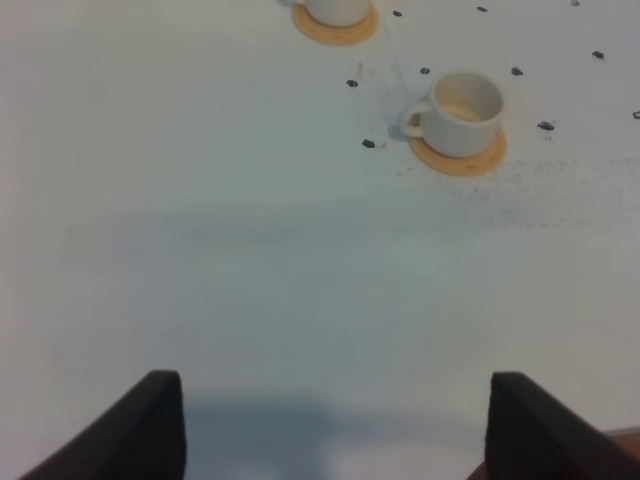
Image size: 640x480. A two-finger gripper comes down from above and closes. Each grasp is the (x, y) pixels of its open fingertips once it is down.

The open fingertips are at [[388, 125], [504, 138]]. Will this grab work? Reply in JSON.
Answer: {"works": true}

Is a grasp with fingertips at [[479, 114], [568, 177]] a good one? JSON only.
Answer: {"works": false, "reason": "finger_hits_object"}

